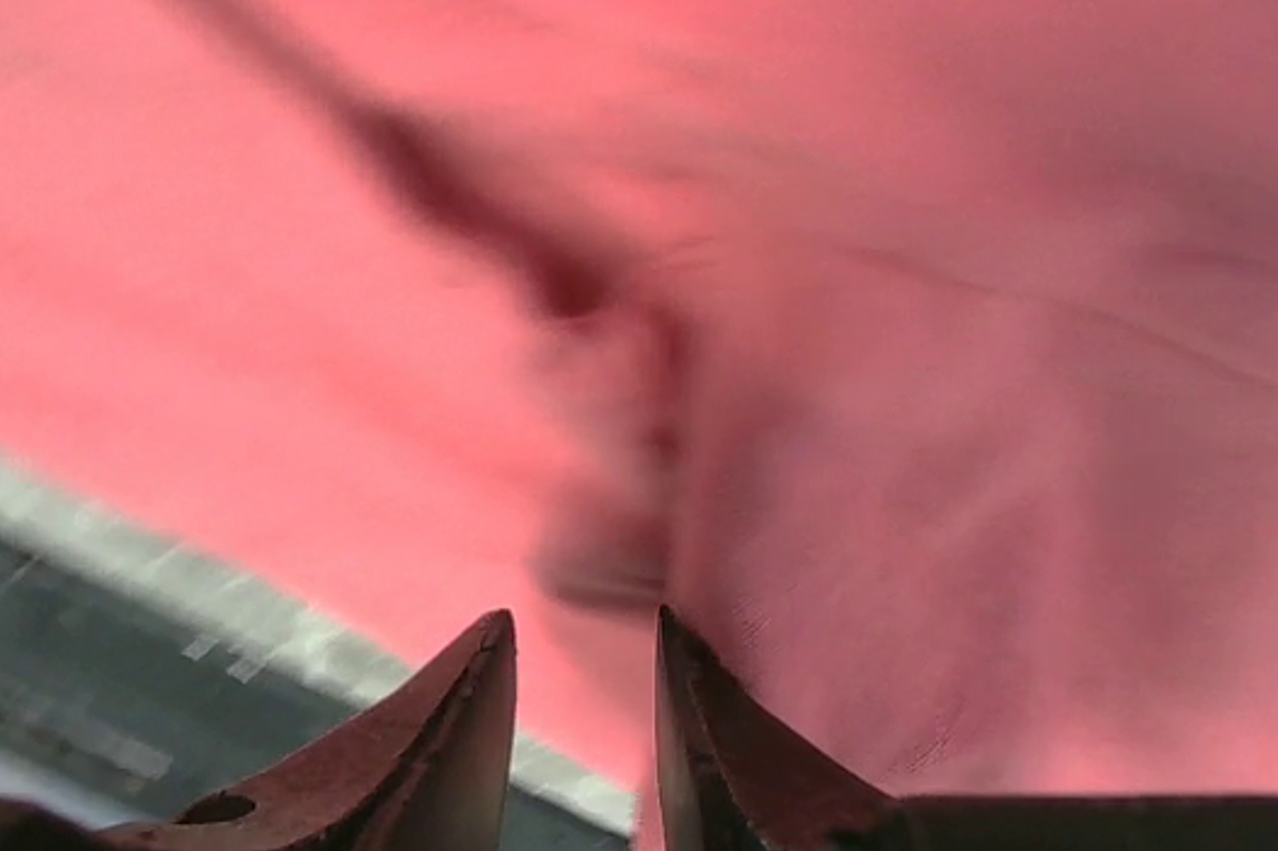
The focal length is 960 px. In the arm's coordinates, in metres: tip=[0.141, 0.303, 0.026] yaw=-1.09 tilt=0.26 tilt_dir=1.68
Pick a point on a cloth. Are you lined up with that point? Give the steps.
Cloth: at (883, 304)
Where the gripper would land: (599, 585)
Offset right in the picture ≈ 0.035 m
Offset up in the picture ≈ 0.055 m
Picture right, in the arm's axes = (cos(yaw), sin(yaw)) = (cos(-1.09), sin(-1.09)) = (0.462, -0.887)
Picture up, in the arm's axes = (-sin(yaw), cos(yaw)) = (0.887, 0.462)
Move = offset right × picture right + offset up × picture up = 0.035 × (0.462, -0.887) + 0.055 × (0.887, 0.462) = (0.065, -0.006) m
Goal = tip + move = (0.141, 0.303) + (0.065, -0.006) = (0.206, 0.297) m
Distance to move = √(0.065² + (-0.006)²) = 0.065 m
Lined up (within 0.02 m)? 0.065 ≥ 0.02, so no
